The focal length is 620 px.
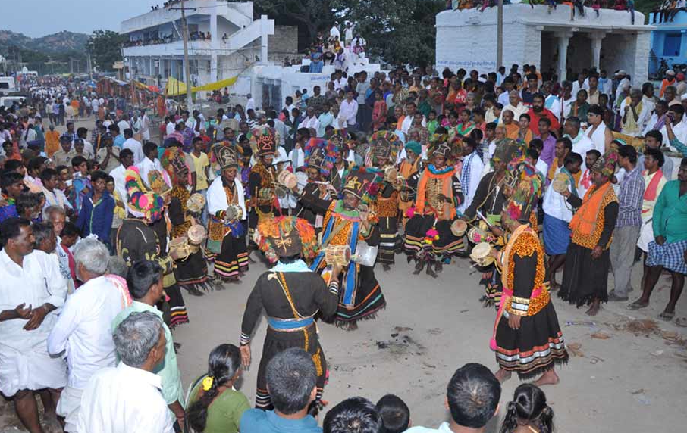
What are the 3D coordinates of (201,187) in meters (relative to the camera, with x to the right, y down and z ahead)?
(-2.30, -0.47, 10.12)

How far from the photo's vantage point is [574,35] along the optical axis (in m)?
20.1

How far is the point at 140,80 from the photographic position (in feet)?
169

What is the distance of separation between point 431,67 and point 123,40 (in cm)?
6146

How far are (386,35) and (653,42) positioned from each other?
12.1 meters

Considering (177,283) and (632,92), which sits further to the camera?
(632,92)

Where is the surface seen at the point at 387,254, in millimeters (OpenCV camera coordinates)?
(596, 524, 8548)

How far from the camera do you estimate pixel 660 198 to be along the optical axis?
7.01 metres

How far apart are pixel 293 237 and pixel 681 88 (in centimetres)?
1130

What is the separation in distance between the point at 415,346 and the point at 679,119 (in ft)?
20.0

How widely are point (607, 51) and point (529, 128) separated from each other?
12218 millimetres

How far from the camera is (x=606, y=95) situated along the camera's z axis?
11732 mm

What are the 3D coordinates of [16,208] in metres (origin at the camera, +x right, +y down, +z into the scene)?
(-3.35, -0.08, 6.40)

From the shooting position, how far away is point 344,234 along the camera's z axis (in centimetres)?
643

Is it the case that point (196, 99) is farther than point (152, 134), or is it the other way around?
point (196, 99)

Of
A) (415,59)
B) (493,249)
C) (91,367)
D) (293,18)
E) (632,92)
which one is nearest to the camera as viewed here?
(91,367)

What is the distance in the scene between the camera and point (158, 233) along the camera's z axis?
23.3 feet

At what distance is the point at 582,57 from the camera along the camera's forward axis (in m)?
20.9

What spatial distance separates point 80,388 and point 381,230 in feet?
16.6

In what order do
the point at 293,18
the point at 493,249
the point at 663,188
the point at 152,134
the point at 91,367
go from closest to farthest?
the point at 91,367, the point at 493,249, the point at 663,188, the point at 152,134, the point at 293,18

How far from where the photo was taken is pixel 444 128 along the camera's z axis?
9772 mm

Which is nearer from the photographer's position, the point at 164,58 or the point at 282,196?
the point at 282,196

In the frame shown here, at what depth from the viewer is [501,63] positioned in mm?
16276
